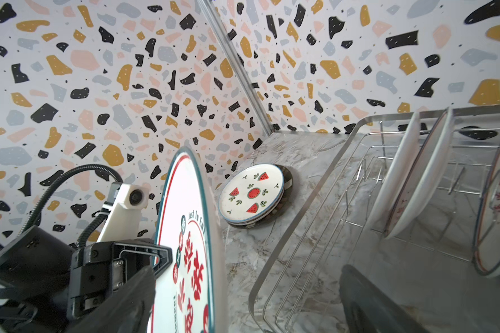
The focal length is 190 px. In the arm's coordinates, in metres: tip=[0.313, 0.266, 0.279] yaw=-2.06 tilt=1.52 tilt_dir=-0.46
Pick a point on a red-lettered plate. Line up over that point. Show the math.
Red-lettered plate: pixel (191, 301)
Where the gripper would land: (249, 276)
Offset right in the picture ≈ -0.073 m
Offset up in the picture ≈ 0.024 m, ignoring height (the point only appears below the landing spot because of the viewpoint)
Picture right, in the arm's axes = (cos(yaw), sin(yaw)) = (cos(-2.06), sin(-2.06)) = (-0.470, -0.883)
Picture up, in the arm's axes = (-sin(yaw), cos(yaw)) = (0.883, -0.470)
Move = offset right × picture right + offset up × picture up = -0.073 × (-0.470, -0.883) + 0.024 × (0.883, -0.470) = (0.056, 0.053) m
Goal = tip + move = (0.313, 0.266) + (0.056, 0.053) = (0.369, 0.319) m
Distance to move = √(0.056² + 0.053²) = 0.077 m
Lined up to begin with (within 0.02 m)? 0.077 ≥ 0.02, so no
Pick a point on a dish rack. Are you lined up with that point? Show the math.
Dish rack: pixel (418, 265)
Where the gripper would land: (249, 276)
Offset right in the picture ≈ 0.141 m
Offset up in the picture ≈ 0.116 m
Picture right, in the arm's axes = (cos(yaw), sin(yaw)) = (cos(-2.06), sin(-2.06)) = (-0.470, -0.883)
Picture up, in the arm's axes = (-sin(yaw), cos(yaw)) = (0.883, -0.470)
Move = offset right × picture right + offset up × picture up = 0.141 × (-0.470, -0.883) + 0.116 × (0.883, -0.470) = (0.036, -0.179) m
Goal = tip + move = (0.313, 0.266) + (0.036, -0.179) = (0.349, 0.087) m
Distance to move = √(0.036² + (-0.179)²) = 0.183 m
Lined up (within 0.02 m)? 0.183 ≥ 0.02, so no
